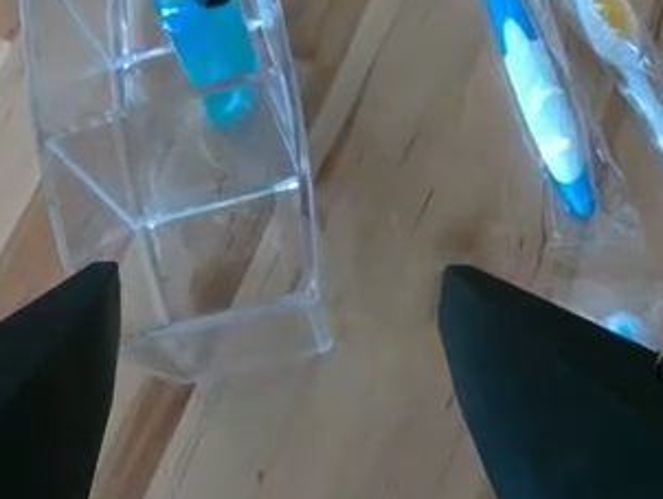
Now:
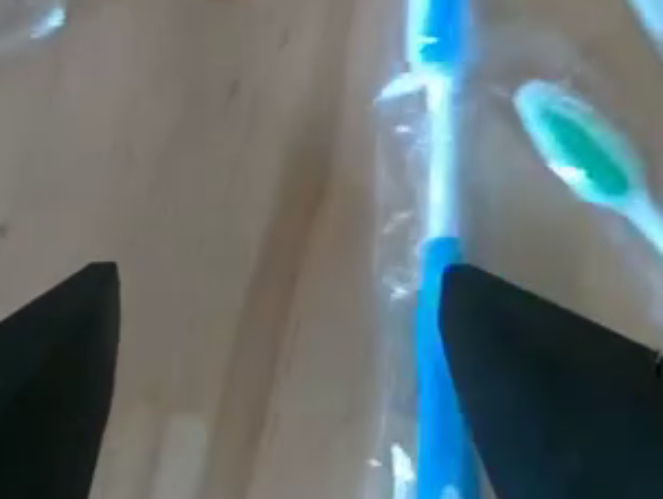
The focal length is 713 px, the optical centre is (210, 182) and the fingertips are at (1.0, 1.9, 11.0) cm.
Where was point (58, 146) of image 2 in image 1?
[314, 443]
